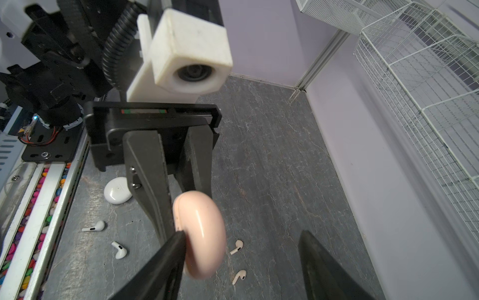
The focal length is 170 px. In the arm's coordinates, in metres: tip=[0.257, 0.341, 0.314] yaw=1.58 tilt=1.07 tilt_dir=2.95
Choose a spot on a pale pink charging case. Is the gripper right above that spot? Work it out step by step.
Pale pink charging case: pixel (197, 215)
Going straight down, the gripper lands at: (187, 253)
Gap right in the image ≈ -0.025 m, after correcting for the viewing angle (in raw pixels, the point is right of the landing spot)
Gap up in the image ≈ 0.012 m
Image right, in the arm's axes = (cos(yaw), sin(yaw)) = (cos(1.58), sin(1.58)) = (-0.009, 1.000)
Image up, in the arm's axes = (-sin(yaw), cos(yaw)) = (-1.000, -0.009)
Move = gap right · image right + gap up · image up = -0.025 · (-0.009, 1.000) + 0.012 · (-1.000, -0.009) = (-0.012, -0.025) m
Target = tip + move = (0.257, 0.341) + (-0.012, -0.025) = (0.245, 0.316) m
Distance to move = √((-0.012)² + (-0.025)²) = 0.028 m
Lined up (within 0.02 m)? 0.028 ≥ 0.02, so no
